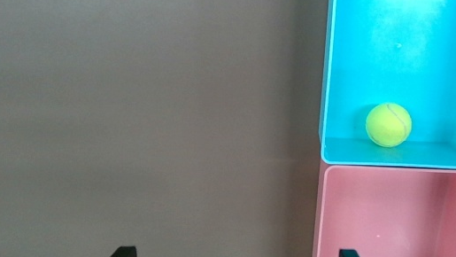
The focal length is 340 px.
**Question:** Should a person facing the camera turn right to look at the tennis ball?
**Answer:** no

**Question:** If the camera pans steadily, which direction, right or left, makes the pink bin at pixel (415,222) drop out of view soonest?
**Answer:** left

